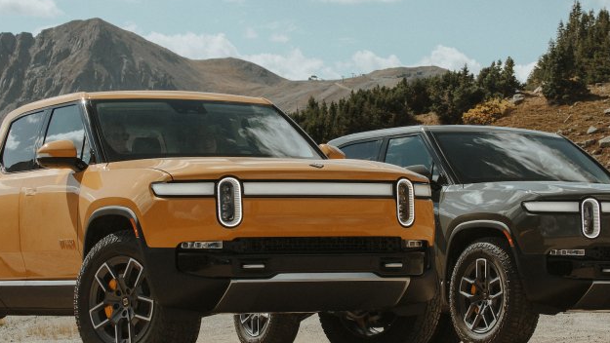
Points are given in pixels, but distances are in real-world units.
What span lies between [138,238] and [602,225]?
12.7ft

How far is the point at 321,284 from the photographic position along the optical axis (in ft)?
25.1

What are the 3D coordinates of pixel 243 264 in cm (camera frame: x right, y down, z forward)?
(-37, 56, 750)

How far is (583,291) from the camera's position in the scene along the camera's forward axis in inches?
377

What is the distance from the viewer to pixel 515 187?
1003 cm

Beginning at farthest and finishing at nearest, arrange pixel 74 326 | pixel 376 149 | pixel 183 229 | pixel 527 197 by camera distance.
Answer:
pixel 74 326, pixel 376 149, pixel 527 197, pixel 183 229

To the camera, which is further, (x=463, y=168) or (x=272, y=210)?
(x=463, y=168)

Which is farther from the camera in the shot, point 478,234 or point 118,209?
point 478,234

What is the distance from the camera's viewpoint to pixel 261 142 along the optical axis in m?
9.02

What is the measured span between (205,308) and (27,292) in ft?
6.79

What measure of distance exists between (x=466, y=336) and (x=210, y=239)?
3496 millimetres

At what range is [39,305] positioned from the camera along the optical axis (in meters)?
9.00

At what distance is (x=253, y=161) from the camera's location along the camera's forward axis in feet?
26.1

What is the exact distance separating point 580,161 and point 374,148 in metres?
1.94

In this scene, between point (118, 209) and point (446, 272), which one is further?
point (446, 272)

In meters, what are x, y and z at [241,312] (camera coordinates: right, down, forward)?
(-0.40, 0.88, 7.76)

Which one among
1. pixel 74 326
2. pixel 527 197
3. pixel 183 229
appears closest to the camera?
pixel 183 229

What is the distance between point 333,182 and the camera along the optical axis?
7.76 metres

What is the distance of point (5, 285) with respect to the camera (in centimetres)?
941

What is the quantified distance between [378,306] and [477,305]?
2.34 metres

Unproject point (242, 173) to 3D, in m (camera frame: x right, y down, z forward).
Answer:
(-0.38, 0.01, 7.55)

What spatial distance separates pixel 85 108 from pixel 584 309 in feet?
13.6

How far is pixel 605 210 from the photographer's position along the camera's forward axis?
31.6 feet
